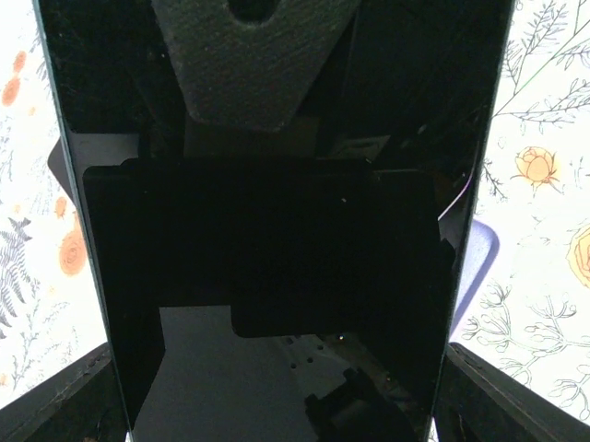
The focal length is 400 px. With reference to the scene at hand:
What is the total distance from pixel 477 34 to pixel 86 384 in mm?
93

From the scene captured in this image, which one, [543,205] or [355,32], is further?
[543,205]

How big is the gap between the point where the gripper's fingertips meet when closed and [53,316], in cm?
35.3

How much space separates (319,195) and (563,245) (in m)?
0.177

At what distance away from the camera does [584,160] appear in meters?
0.202

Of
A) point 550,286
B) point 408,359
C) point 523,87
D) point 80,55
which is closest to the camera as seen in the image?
point 80,55

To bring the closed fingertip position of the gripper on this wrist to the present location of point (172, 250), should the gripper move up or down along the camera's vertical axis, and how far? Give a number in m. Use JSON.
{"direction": "up", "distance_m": 0.028}

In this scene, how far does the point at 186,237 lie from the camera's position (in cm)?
7.6

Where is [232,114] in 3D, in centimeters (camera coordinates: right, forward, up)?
(-1.0, 6.6, 1.8)

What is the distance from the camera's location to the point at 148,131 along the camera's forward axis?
0.070 metres

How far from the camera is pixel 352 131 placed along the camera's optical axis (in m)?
0.073

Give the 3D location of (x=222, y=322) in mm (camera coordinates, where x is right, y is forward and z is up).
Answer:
(-15, 82, -21)

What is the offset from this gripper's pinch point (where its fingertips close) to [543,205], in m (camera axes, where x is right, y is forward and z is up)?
(0.128, 0.111, 0.042)

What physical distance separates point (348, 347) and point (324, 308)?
0.035 feet

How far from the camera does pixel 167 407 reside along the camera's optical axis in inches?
3.43

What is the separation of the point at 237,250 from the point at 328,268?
0.73 inches

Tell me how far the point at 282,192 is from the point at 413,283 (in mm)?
33

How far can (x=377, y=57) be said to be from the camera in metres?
0.068

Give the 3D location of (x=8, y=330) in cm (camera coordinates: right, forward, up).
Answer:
(-29.4, 39.2, -11.2)

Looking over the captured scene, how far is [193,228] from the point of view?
76mm

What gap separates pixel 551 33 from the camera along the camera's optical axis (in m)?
0.218

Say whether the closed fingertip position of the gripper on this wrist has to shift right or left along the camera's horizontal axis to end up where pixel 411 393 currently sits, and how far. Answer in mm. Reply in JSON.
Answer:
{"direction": "right", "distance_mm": 28}

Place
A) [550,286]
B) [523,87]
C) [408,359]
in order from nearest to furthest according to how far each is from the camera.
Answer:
[408,359]
[550,286]
[523,87]

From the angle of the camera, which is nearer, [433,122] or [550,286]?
[433,122]

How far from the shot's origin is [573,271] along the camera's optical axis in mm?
196

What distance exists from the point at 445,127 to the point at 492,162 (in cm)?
16.7

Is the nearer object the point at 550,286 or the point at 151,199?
the point at 151,199
